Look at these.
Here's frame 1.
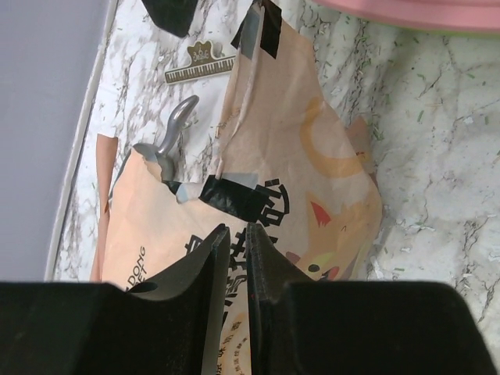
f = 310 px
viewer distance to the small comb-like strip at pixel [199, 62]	0.403 metres
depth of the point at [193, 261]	0.094 metres
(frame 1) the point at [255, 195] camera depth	0.171 metres
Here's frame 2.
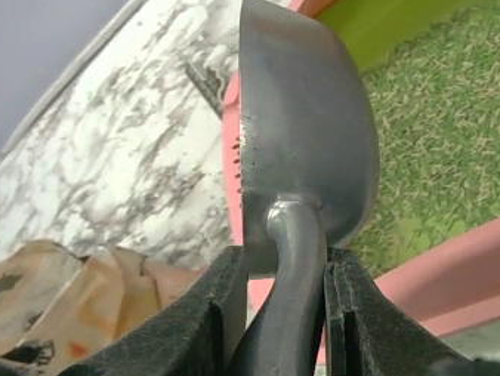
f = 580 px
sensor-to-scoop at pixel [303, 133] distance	0.152 metres
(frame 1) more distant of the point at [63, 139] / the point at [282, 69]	the point at [63, 139]
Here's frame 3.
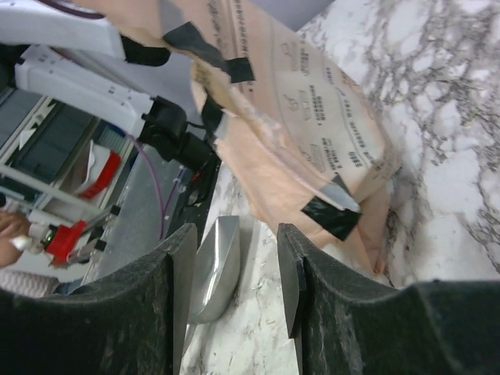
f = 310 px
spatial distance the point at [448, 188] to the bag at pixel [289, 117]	0.145 metres
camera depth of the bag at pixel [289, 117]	0.211 metres
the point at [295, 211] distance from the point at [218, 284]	0.216 metres
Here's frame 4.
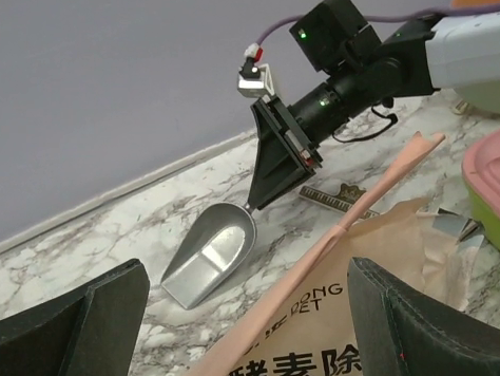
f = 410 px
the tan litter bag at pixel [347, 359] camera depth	0.213 metres
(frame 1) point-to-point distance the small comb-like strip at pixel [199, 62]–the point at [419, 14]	0.276 metres
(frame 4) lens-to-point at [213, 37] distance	0.661 metres
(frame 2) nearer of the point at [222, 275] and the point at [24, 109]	the point at [222, 275]
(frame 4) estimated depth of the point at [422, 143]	0.188 metres
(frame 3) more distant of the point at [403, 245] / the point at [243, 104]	the point at [403, 245]
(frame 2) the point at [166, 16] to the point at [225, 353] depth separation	0.710 metres
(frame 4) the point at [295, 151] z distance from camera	0.473 metres
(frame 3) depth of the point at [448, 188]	0.245 metres
